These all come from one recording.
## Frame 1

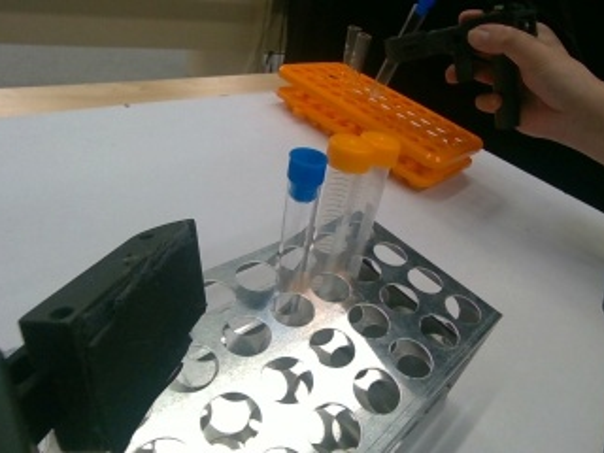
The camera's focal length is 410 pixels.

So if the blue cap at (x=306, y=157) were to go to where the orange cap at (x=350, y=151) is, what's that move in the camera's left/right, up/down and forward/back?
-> Right: 0.7 inches, up: 0.2 inches and forward: 0.4 inches.
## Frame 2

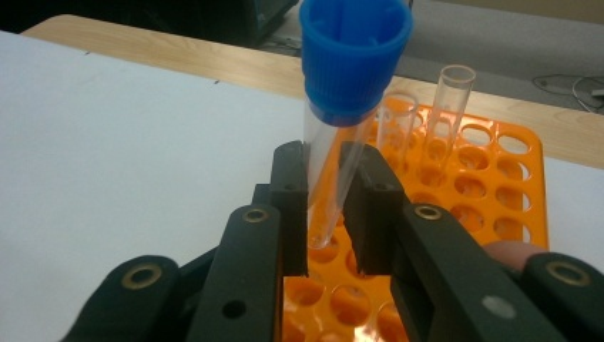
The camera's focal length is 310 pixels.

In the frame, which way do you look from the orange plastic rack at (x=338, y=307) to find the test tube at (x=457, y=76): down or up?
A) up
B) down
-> A)
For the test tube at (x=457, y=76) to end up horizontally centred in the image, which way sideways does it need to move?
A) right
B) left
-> B)
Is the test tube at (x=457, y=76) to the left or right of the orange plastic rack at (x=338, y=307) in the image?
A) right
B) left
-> A)
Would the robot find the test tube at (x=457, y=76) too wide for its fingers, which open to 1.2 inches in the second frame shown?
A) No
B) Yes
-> A)
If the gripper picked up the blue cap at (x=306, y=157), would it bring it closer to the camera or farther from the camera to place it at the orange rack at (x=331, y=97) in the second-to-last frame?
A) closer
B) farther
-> B)
